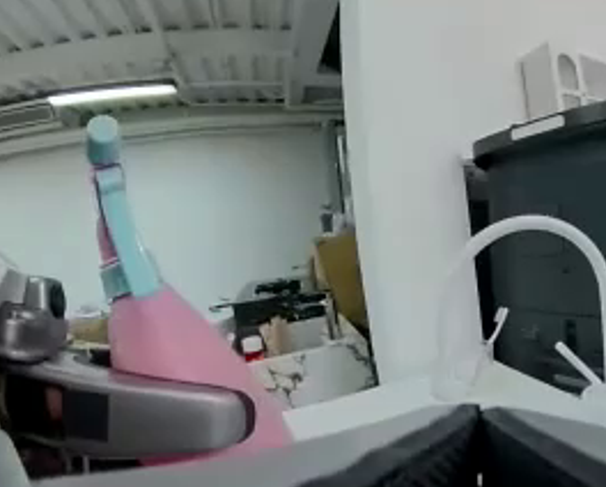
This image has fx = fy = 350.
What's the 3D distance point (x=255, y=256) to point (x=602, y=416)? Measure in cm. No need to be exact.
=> Somewhere around 414 cm.
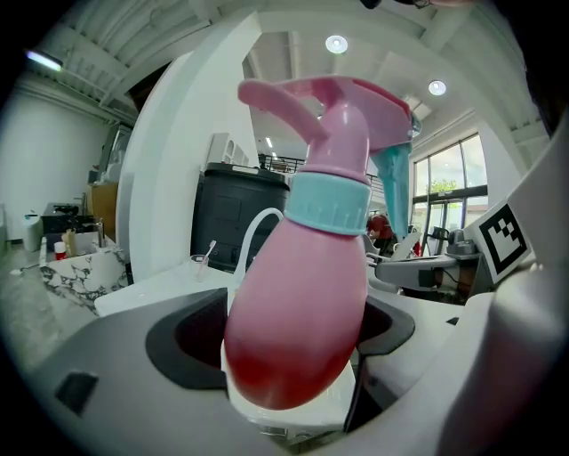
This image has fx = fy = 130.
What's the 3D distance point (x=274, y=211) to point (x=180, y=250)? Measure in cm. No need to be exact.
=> Somewhere around 55 cm.
